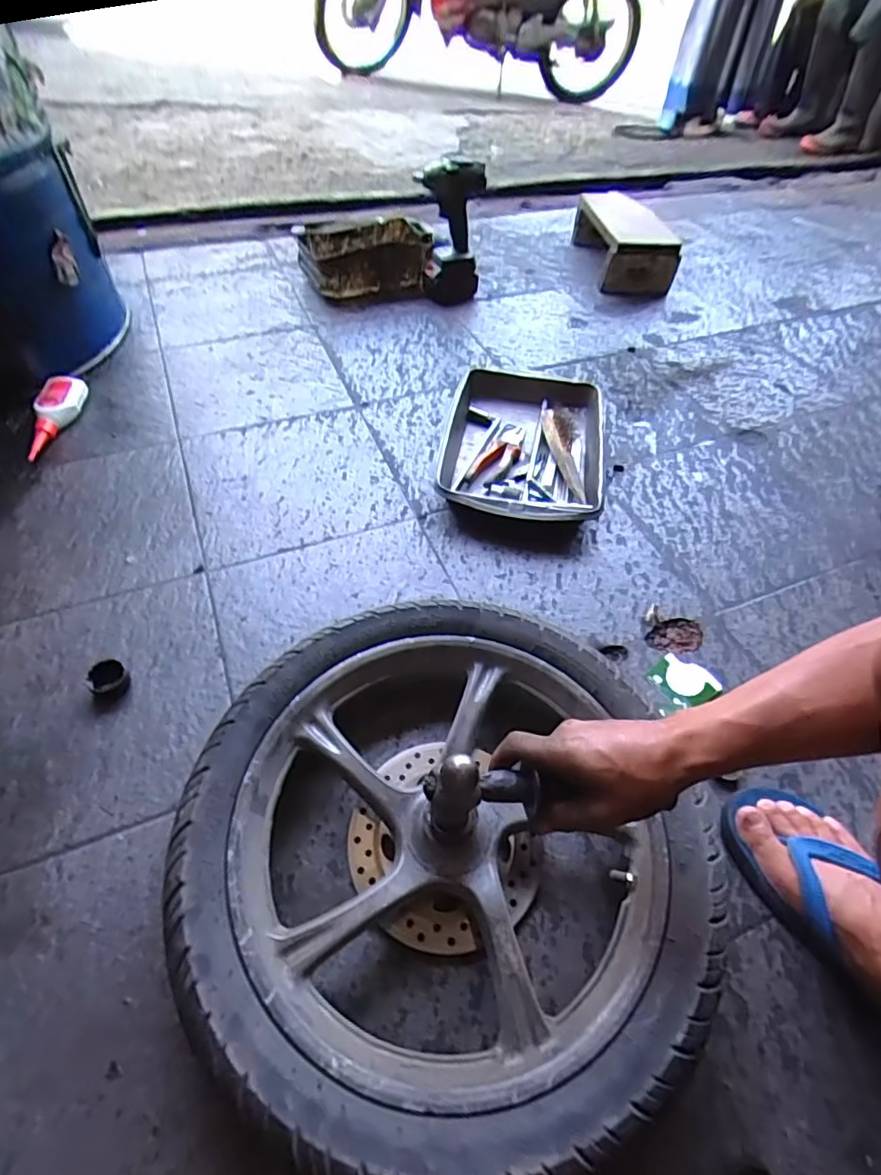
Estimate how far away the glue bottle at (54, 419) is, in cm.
87.7
